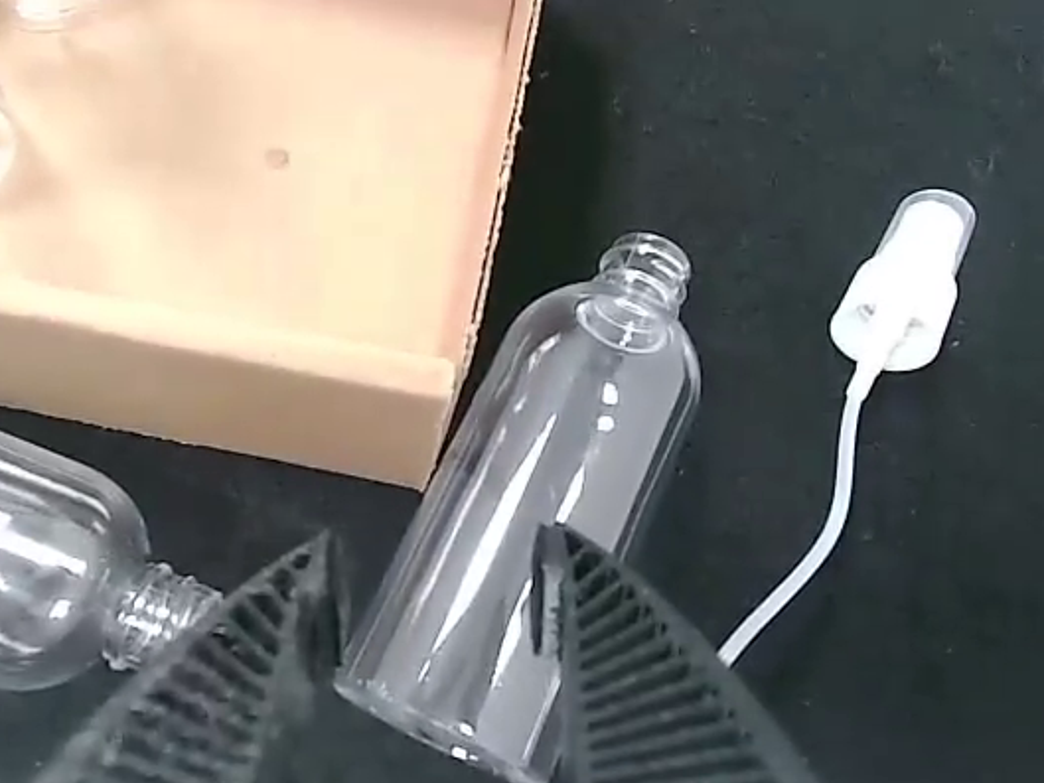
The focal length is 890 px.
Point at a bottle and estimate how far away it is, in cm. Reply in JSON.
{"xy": [575, 423], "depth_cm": 16.4}
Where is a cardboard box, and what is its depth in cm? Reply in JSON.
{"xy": [233, 245], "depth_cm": 21.0}
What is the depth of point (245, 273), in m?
0.208
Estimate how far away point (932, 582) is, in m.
0.193
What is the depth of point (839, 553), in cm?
19.4
